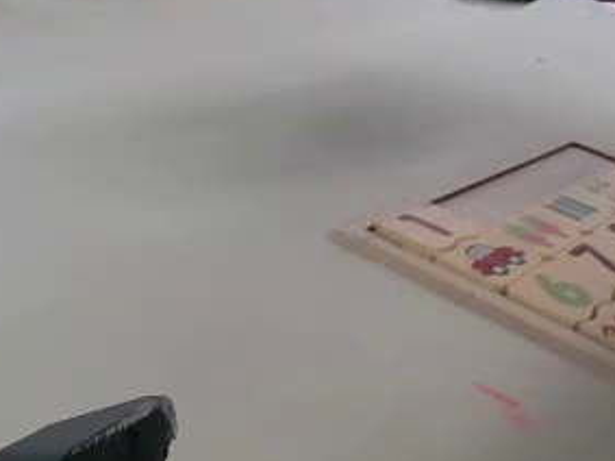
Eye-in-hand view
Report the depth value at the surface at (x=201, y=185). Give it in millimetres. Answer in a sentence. The distance from the camera to the surface at (x=201, y=185) is 325 mm.
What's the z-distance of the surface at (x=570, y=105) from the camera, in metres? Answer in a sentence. The distance between the lens and the surface at (x=570, y=105) is 0.512 m.
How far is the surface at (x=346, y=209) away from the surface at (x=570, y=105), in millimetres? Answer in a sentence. Measured point to point, the surface at (x=346, y=209) and the surface at (x=570, y=105) are 246 mm apart.
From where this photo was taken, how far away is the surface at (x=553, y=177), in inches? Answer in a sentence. The range from the camera to the surface at (x=553, y=177) is 15.4 in.
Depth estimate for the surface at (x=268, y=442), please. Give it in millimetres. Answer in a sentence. The distance from the camera to the surface at (x=268, y=442) is 195 mm.
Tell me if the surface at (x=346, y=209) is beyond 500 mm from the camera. No
